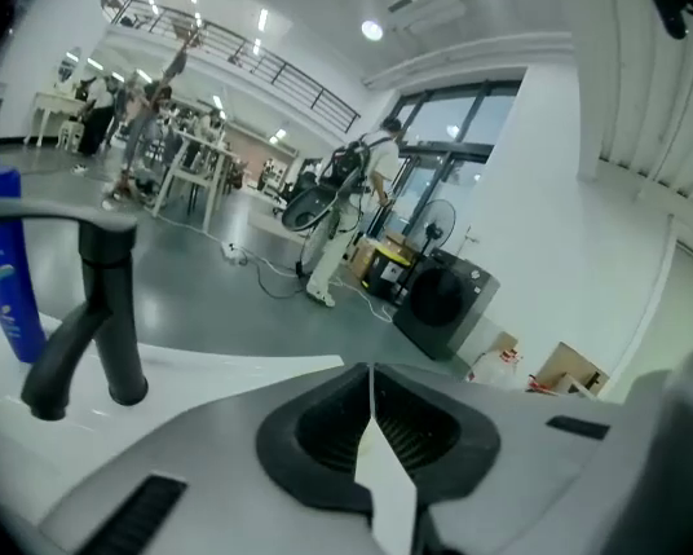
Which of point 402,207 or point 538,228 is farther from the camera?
point 402,207

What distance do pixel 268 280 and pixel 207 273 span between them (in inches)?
17.83

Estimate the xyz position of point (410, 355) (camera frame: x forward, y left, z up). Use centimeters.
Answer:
(146.7, -50.3, -63.3)

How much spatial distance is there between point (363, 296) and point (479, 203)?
1848 millimetres

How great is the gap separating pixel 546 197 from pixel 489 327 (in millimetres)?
1590

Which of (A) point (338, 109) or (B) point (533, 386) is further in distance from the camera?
(A) point (338, 109)

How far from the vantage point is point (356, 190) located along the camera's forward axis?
137.0 centimetres

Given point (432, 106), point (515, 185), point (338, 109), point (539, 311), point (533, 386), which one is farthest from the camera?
point (338, 109)

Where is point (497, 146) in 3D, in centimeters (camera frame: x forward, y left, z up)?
(184.2, -197.7, 176.2)

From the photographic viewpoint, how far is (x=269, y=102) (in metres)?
3.82

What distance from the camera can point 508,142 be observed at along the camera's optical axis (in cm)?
171.7

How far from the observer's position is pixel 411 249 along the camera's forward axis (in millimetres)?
2654

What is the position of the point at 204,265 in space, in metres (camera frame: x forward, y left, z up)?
(1.234, 0.988, 0.072)

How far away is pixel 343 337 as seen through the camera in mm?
1322

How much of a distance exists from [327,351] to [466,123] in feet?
13.77

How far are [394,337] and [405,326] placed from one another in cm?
18.3

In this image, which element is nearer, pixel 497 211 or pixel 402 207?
pixel 497 211

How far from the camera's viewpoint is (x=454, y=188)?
8.751 ft

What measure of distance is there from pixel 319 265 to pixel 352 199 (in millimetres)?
570

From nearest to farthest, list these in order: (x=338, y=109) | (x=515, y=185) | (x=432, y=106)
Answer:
(x=515, y=185) → (x=432, y=106) → (x=338, y=109)

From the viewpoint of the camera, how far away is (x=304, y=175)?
388.8 centimetres

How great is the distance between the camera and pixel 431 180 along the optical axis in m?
2.99

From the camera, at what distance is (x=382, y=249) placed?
92.85 inches
